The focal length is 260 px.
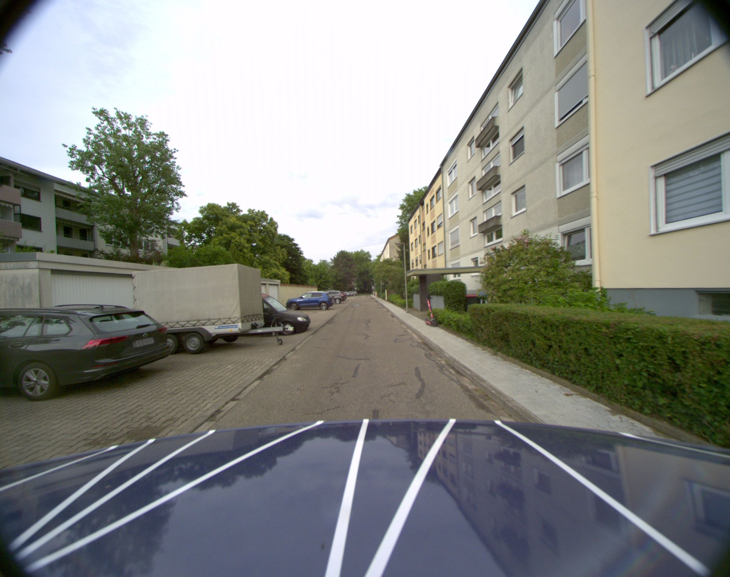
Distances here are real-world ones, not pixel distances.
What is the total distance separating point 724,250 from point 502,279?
4236 millimetres

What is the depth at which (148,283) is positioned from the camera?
23.8 ft

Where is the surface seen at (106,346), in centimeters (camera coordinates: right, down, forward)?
(-438, 93, 431)

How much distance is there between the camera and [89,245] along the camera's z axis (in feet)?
89.8

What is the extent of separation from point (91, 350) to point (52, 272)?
4598mm

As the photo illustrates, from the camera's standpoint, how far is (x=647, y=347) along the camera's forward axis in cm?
242

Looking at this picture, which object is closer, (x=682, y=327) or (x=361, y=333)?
(x=682, y=327)

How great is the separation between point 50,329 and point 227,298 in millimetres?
3244

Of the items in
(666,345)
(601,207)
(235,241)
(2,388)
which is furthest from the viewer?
(235,241)

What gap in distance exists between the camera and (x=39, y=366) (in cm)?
400

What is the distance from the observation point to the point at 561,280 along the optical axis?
6.94 m

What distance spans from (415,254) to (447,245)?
15.2 m

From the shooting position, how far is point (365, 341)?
28.0 feet

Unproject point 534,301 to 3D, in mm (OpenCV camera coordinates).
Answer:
(4649, 265, 7067)

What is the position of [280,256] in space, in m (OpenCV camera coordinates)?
(-12.22, -4.96, 36.49)

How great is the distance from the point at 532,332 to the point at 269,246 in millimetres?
36481

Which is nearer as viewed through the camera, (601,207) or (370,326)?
(601,207)

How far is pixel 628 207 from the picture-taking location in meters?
5.47

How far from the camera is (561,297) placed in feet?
22.4

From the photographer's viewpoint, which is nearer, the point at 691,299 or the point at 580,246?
the point at 691,299

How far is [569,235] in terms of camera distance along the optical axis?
9.63m

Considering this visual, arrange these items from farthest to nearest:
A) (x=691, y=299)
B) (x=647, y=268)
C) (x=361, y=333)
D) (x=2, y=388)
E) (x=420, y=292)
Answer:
(x=420, y=292) > (x=361, y=333) > (x=647, y=268) > (x=691, y=299) > (x=2, y=388)

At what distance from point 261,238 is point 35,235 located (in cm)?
1873
